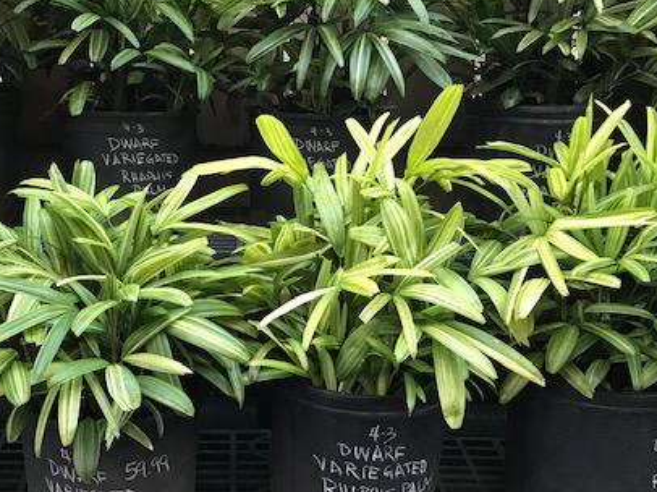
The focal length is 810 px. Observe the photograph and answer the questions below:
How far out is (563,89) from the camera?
5.79 feet

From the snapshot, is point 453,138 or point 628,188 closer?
point 628,188

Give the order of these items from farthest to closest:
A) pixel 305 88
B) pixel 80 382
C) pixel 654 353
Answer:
pixel 305 88
pixel 654 353
pixel 80 382

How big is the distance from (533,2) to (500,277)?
582 mm

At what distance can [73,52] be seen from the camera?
63.4 inches

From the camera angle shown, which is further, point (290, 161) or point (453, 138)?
point (453, 138)

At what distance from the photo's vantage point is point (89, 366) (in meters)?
1.11

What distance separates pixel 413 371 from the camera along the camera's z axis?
4.12 ft

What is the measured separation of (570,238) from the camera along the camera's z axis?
1.22m

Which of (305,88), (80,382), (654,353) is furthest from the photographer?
(305,88)

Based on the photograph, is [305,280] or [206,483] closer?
[305,280]

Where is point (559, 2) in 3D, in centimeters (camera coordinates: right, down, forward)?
(43, -46, 156)

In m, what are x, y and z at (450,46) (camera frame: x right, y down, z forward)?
(0.24, -0.40, 1.66)

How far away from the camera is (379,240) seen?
118 cm

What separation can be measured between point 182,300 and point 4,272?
261mm

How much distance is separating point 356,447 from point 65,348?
1.53 ft

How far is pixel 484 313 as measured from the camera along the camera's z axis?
1.34 m

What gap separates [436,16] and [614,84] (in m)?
0.41

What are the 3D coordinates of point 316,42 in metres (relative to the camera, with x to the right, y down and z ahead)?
(-0.02, -0.39, 1.57)

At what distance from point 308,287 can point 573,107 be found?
0.72m

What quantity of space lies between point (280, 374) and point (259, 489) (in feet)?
1.33

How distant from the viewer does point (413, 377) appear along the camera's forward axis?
4.09 ft

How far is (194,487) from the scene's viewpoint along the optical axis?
141 centimetres
